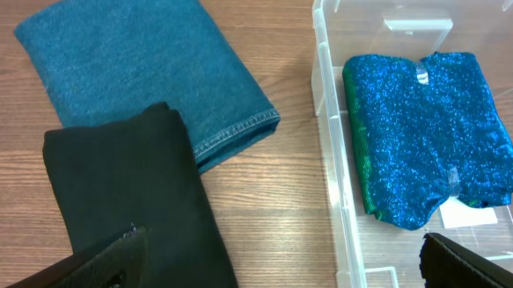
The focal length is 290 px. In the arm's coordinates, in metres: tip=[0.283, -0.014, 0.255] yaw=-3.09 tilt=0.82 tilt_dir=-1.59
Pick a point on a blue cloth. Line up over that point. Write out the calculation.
Blue cloth: at (126, 45)
Going straight down, the gripper lands at: (264, 247)
Offset right in the image ≈ -0.184 m
Offset up in the image ≈ 0.237 m
Image right, in the arm's axes = (cos(yaw), sin(yaw)) = (cos(-3.09), sin(-3.09)) = (-0.999, -0.052)
Image up, in the arm's axes = (-sin(yaw), cos(yaw)) = (0.052, -0.999)
Move = offset right × image right + offset up × image up = -0.184 × (-0.999, -0.052) + 0.237 × (0.052, -0.999) = (0.196, -0.227) m
New position = tip + move = (0.283, -0.014) + (0.196, -0.227) = (0.479, -0.241) m
Length of the move = √(0.196² + (-0.227)²) = 0.300 m
Lined up before moving (within 0.02 m)? 0.300 ≥ 0.02, so no
